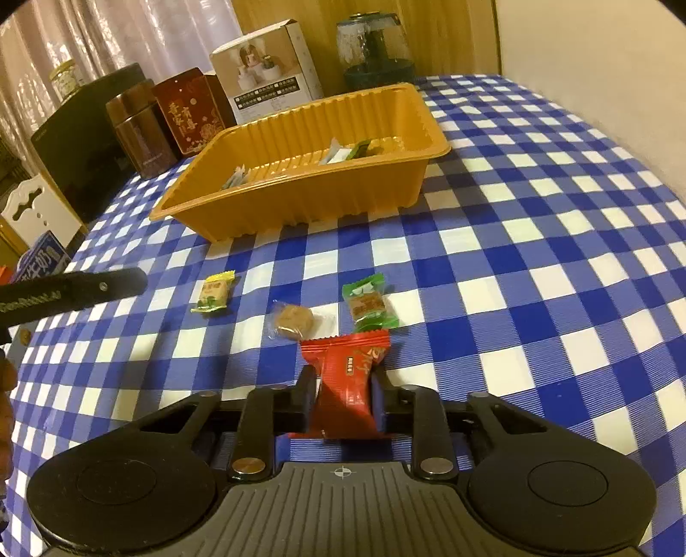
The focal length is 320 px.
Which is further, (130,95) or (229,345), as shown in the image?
(130,95)

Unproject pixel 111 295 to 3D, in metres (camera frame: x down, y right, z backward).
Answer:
(-0.001, -0.135, -0.153)

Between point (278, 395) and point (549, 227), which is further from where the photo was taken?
point (549, 227)

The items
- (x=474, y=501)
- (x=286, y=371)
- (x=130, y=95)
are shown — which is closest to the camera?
(x=474, y=501)

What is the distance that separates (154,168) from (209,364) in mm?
508

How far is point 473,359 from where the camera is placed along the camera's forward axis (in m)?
0.171

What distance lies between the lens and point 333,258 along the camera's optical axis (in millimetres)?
253

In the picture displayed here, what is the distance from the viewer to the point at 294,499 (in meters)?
0.048

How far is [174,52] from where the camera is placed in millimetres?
994

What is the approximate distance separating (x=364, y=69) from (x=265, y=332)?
457mm

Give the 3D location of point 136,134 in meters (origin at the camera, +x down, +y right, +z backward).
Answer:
(-0.309, -0.393, -0.459)

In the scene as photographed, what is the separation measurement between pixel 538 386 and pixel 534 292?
6.8 centimetres

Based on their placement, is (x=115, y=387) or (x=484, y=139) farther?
(x=484, y=139)

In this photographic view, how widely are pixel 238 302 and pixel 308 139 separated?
0.254 m

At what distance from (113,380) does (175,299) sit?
0.098 metres

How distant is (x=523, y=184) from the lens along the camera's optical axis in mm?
262

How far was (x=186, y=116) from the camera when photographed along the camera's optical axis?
0.473 meters

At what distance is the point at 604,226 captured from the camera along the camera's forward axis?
0.674 feet

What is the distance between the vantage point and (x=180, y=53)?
1011 mm

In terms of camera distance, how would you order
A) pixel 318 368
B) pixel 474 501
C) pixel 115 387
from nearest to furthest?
pixel 474 501 < pixel 318 368 < pixel 115 387

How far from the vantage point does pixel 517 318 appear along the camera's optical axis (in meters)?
0.179

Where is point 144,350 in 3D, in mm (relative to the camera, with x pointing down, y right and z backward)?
(47, -174, -240)

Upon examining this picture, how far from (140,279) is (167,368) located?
8.0cm
